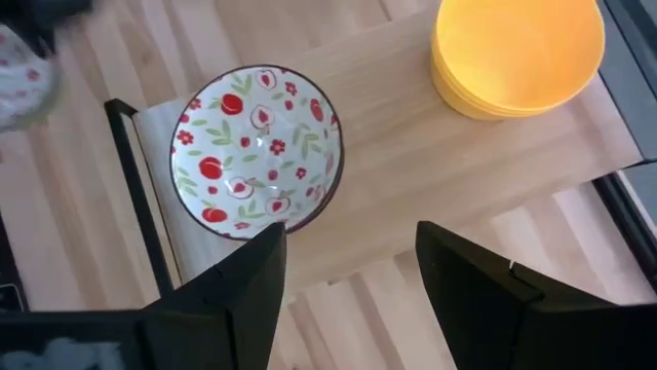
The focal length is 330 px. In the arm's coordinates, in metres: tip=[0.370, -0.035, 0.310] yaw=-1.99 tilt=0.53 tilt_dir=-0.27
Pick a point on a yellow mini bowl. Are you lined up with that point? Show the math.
Yellow mini bowl: pixel (520, 46)
Spot straight below the gripper: (357, 243)
Offset right in the image ≈ 0.139 m
Offset up in the image ≈ 0.163 m
Image right, in the arm's axes = (cos(yaw), sin(yaw)) = (cos(-1.99), sin(-1.99)) = (-0.407, -0.913)
Image up, in the arm's axes = (-sin(yaw), cos(yaw)) = (0.913, -0.407)
Move = offset right × image right + offset up × image up = 0.139 × (-0.407, -0.913) + 0.163 × (0.913, -0.407) = (0.092, -0.193) m
Target = tip + move = (0.370, -0.035) + (0.092, -0.193) = (0.462, -0.228) m
Distance to move = √(0.092² + (-0.193)²) = 0.214 m
Lined up (within 0.02 m)? 0.214 ≥ 0.02, so no
